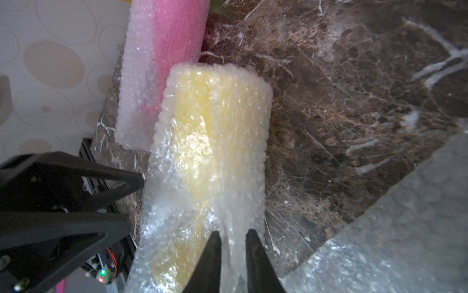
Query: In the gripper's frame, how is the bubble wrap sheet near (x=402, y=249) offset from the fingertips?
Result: Shift 11.8 cm to the right, 2.4 cm down and 1.1 cm forward.
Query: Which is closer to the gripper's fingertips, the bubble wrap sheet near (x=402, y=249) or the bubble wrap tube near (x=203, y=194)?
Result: The bubble wrap tube sits closer.
